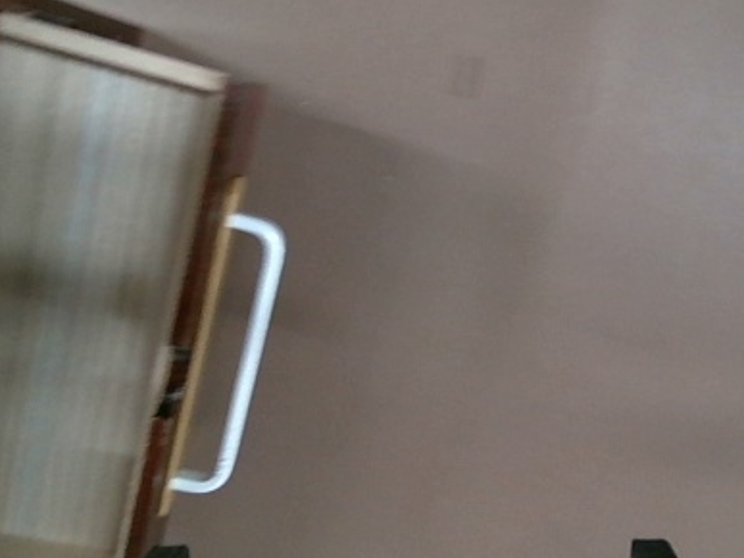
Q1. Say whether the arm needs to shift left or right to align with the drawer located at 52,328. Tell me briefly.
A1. Left for the drawer.

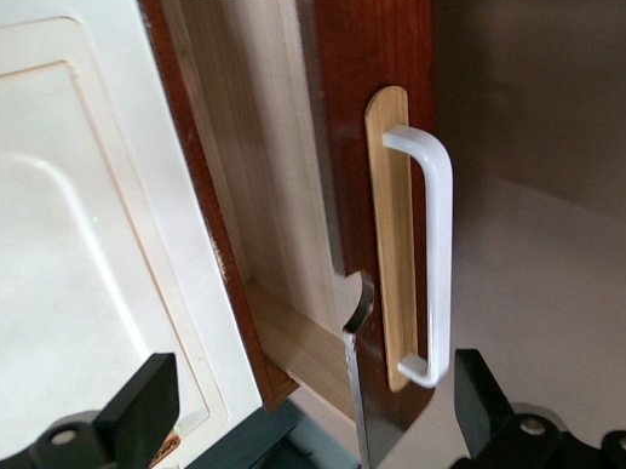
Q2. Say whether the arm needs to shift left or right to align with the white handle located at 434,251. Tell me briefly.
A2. Right for the white handle located at 434,251.

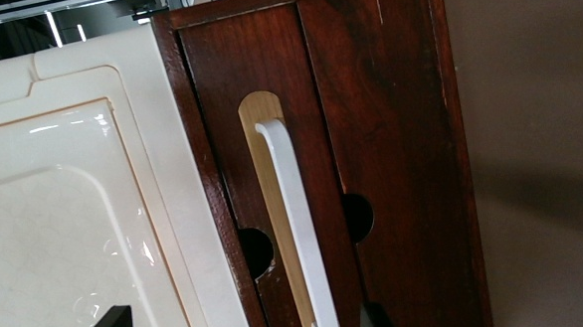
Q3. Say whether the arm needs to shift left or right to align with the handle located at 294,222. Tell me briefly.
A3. Right for the handle located at 294,222.

